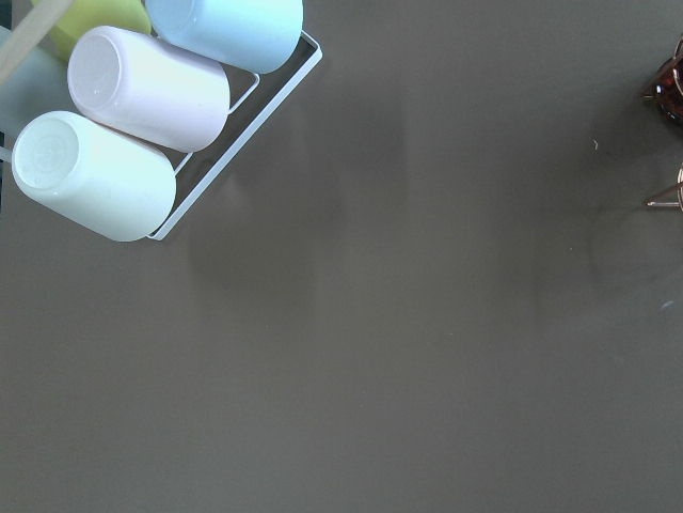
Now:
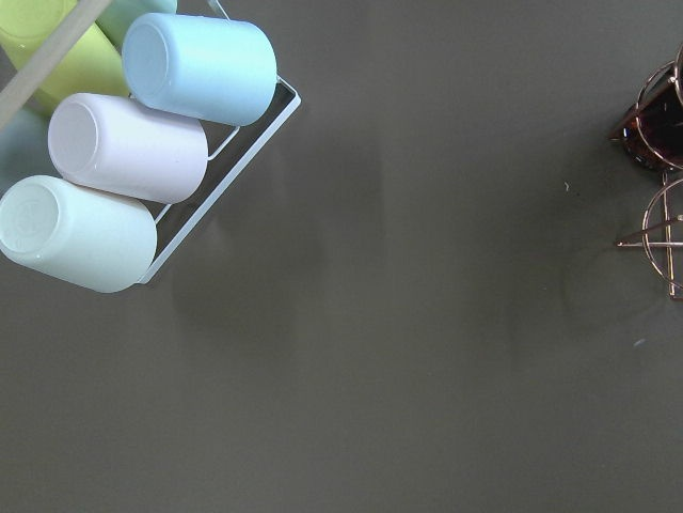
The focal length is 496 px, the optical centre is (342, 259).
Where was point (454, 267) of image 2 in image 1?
[477, 226]
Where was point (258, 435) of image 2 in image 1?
[274, 394]
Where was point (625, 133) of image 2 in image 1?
[659, 89]
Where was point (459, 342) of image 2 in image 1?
[481, 302]
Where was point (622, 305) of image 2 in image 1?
[651, 266]
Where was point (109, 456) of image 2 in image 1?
[122, 414]
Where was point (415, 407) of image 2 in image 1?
[435, 368]
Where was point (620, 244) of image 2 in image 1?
[650, 203]
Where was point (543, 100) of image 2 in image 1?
[573, 57]
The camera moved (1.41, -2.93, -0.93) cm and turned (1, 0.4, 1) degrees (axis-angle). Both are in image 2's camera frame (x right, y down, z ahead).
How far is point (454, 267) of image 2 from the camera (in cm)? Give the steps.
In image 1: (477, 226)
Lens distortion: small
Corrected for the turn = (477, 226) rotated by (-1, -0.4, -1) degrees = (473, 232)
Shift in y = 232 − 267 = -35 px
Pixels from centre = 232 − 259 = -27 px
Depth = (focal length × move down − pixels from centre × move ahead) ÷ shift = (496 × (-2.93) − (-27) × (-0.93)) ÷ (-35) = (-1453.28 − 25.11) ÷ (-35) = -1478.39 ÷ (-35) = 42.2 cm
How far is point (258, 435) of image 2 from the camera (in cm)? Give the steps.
In image 1: (274, 394)
Lens distortion: small
Corrected for the turn = (274, 394) rotated by (-1, -0.4, -1) degrees = (273, 405)
Shift in y = 405 − 435 = -30 px
Pixels from centre = 405 − 259 = 146 px
Depth = (focal length × move down − pixels from centre × move ahead) ÷ shift = (496 × (-2.93) − 146 × (-0.93)) ÷ (-30) = (-1453.28 − (-135.78)) ÷ (-30) = -1317.5 ÷ (-30) = 43.9 cm
